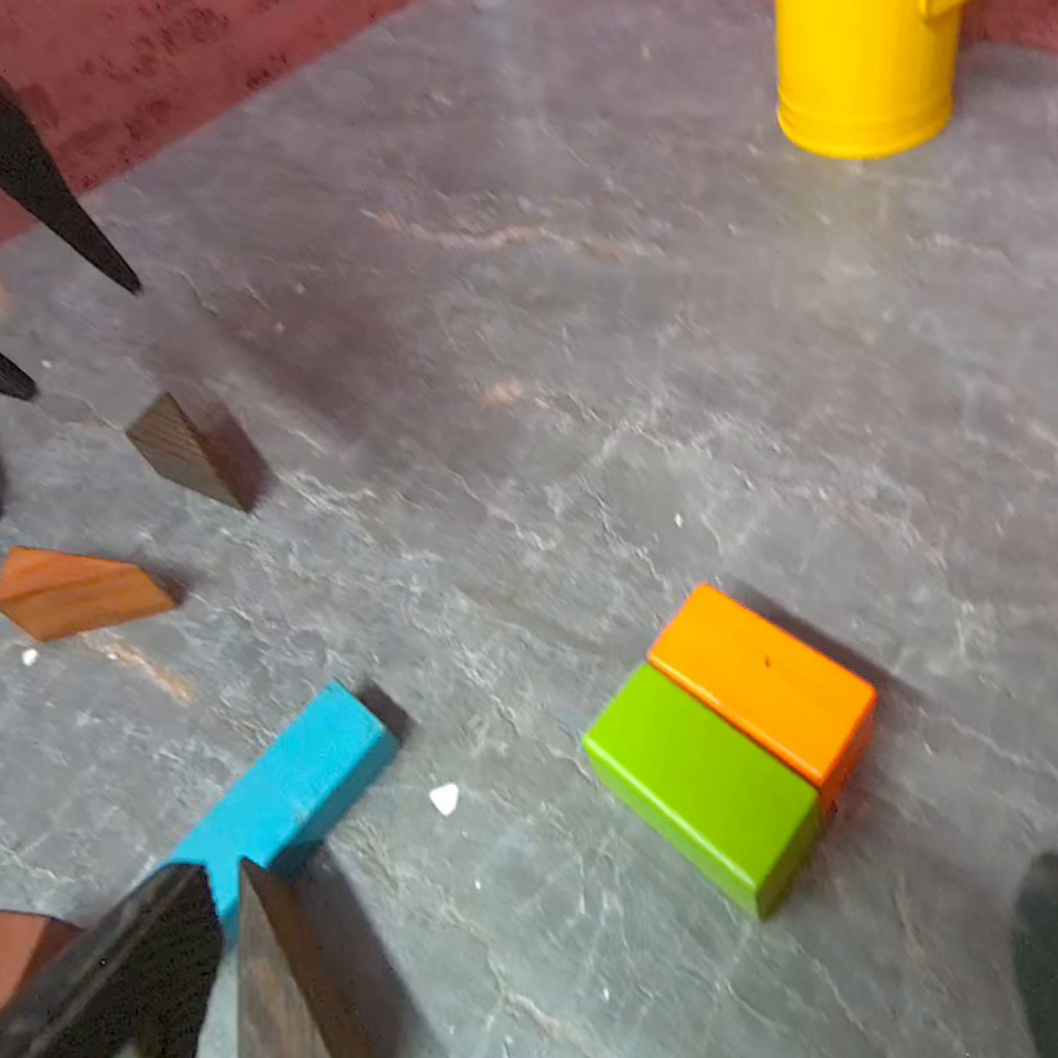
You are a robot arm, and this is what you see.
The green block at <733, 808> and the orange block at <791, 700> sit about 3.2 centimetres from each other.
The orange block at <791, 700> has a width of 3.0 centimetres.
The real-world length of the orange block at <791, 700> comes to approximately 6.2 centimetres.
